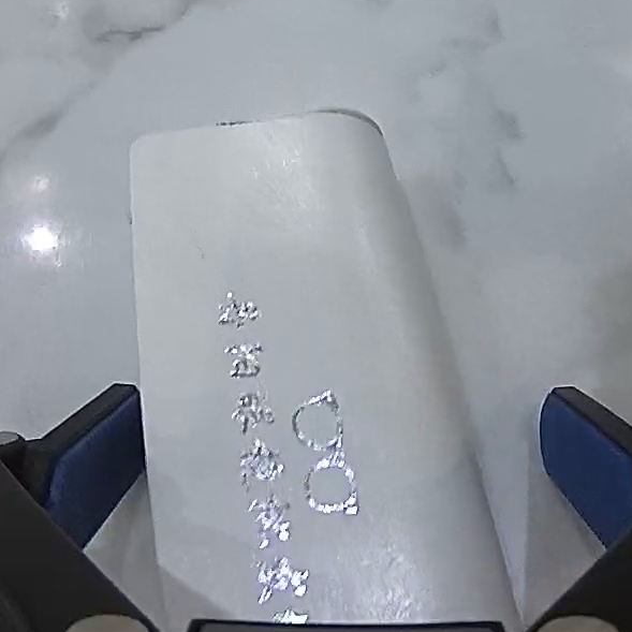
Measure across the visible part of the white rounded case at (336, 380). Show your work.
Actual size ≈ 5.5 cm
Opposite edges: (141, 407), (456, 364)
Size in the image = √((456 − 141)² + (407 − 364)²) = 318 px
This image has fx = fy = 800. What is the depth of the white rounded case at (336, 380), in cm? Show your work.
Distance from the camera = focal length × actual size / size in the image = 800 × 5.5 / 318 = 13.8 cm
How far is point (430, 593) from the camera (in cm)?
11.7
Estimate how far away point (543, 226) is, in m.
0.188
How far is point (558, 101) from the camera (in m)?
0.212
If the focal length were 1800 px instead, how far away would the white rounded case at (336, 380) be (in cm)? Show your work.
Distance from the camera = focal length × actual size / size in the image = 1800 × 5.5 / 318 = 31.1 cm
